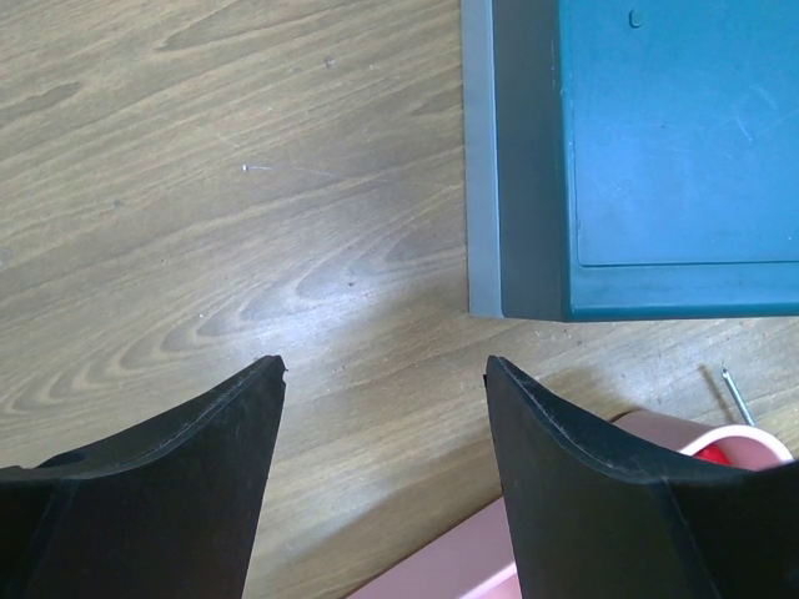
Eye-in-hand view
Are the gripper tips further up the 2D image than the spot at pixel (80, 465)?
yes
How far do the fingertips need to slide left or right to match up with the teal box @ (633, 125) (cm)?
7.1 right
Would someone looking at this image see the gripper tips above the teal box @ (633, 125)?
no
